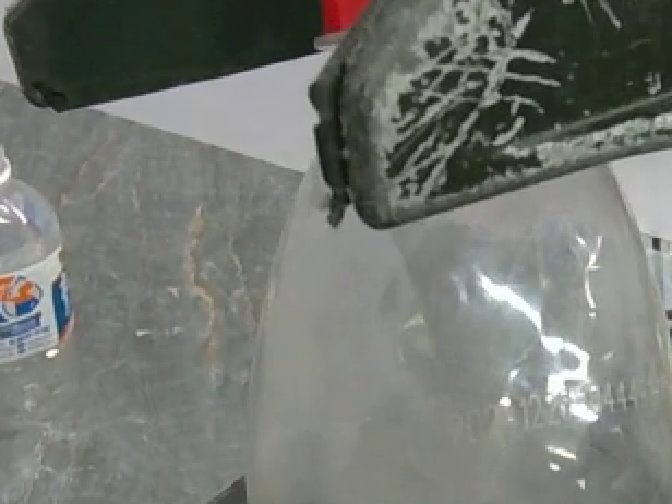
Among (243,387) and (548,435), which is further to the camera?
(243,387)

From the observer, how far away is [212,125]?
82.8 centimetres

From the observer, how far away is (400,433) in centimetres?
8.7

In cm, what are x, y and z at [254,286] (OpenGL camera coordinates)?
(-6.2, -2.9, -69.3)

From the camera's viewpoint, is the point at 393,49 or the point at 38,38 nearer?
the point at 393,49

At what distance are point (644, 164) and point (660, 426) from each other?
73.9 centimetres

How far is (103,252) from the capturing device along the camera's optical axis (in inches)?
27.32

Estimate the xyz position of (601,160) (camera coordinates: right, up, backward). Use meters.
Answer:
(0.025, 0.009, -0.078)

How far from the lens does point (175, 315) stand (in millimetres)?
657

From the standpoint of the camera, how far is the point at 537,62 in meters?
0.07

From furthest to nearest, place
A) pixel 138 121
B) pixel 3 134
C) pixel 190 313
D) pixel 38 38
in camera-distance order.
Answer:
1. pixel 138 121
2. pixel 3 134
3. pixel 190 313
4. pixel 38 38

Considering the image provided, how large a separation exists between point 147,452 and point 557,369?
517 mm

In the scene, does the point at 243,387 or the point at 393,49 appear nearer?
the point at 393,49

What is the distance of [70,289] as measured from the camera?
662mm

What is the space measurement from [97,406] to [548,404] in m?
0.54

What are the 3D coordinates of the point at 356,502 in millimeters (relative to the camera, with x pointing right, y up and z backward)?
(2, -27, -89)

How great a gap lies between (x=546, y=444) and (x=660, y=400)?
0.02m

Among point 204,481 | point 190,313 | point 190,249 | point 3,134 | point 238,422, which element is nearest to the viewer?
point 204,481

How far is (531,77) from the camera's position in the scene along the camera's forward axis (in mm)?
72

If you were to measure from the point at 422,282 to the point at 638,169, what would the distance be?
748mm

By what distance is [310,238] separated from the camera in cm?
9.8

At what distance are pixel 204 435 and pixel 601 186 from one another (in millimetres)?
518

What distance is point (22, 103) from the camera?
2.670 feet
